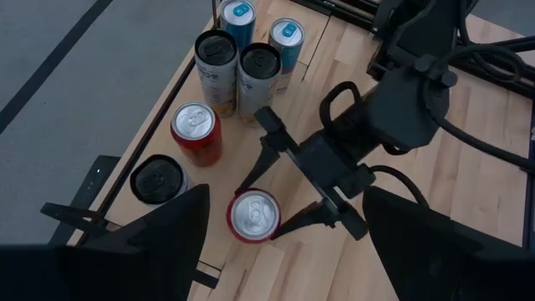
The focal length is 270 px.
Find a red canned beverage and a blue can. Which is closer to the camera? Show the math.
Red canned beverage: pixel (253, 211), depth ~ 30.6 cm
Blue can: pixel (238, 16), depth ~ 39.1 cm
Depths: 30.6 < 39.1
Closer: red canned beverage
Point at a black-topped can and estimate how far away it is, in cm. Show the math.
Location: (259, 69)
Edge pixels: (238, 84), (276, 84)
Apparent size = 276 - 238 = 38 px
Actual size ~ 5.1 cm
Depth = focal length * actual size / apparent size = 270 * 5.1 / 38 = 36.2 cm
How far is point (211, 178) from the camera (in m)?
0.449
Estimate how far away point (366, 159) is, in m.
0.540
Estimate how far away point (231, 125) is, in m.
0.482
